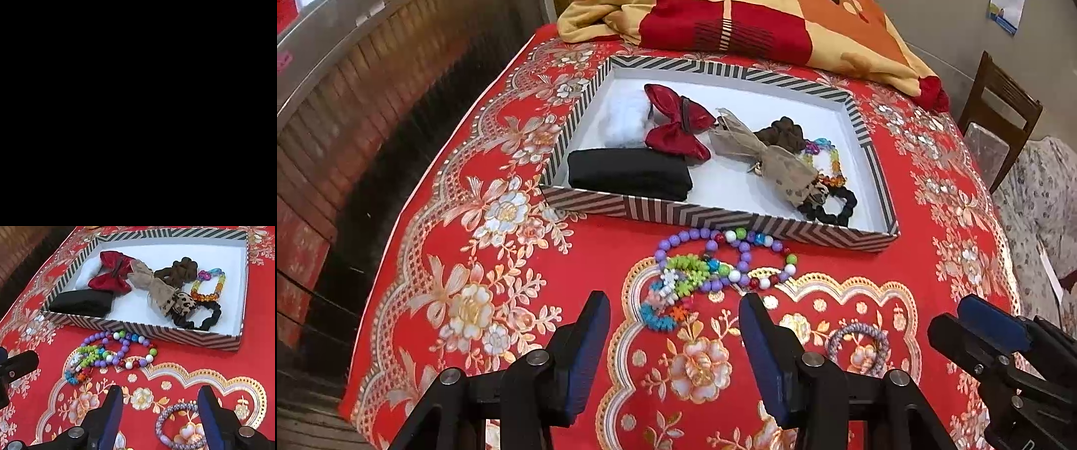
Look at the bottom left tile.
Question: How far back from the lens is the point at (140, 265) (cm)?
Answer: about 33.3 cm

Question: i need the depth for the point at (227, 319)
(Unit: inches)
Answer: about 10.4 in

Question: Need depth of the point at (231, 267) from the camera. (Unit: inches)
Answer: about 12.3 in

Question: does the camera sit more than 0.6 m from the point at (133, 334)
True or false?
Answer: false

